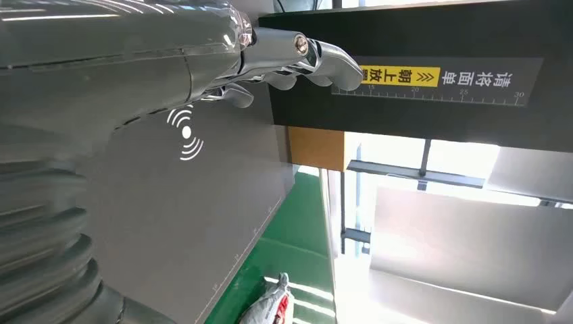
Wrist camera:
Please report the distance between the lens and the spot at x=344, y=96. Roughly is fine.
34 centimeters
